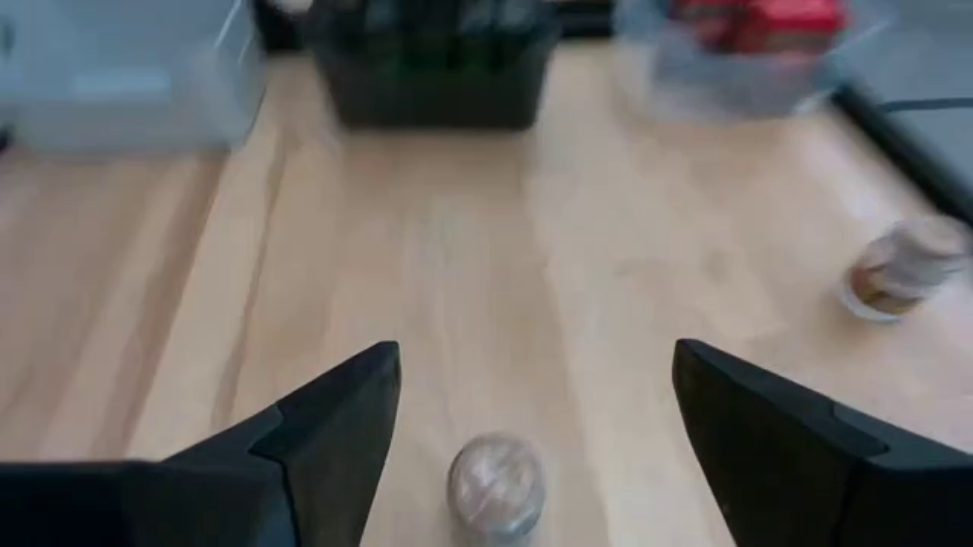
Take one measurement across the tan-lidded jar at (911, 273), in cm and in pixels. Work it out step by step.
Physical span ≈ 4.2 cm
Edge pixels: (882, 236), (929, 295)
Span in pixels = √((929 − 882)² + (295 − 236)²) = 75 px
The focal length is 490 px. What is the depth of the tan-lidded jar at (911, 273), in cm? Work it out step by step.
Depth = focal length × physical span / span in pixels = 490 × 4.2 / 75 = 27.4 cm
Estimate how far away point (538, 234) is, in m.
0.347
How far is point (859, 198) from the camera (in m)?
0.376
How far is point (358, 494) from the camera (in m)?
0.082
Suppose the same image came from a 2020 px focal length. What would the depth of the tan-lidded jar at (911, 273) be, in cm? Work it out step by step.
Depth = focal length × physical span / span in pixels = 2020 × 4.2 / 75 = 113.1 cm
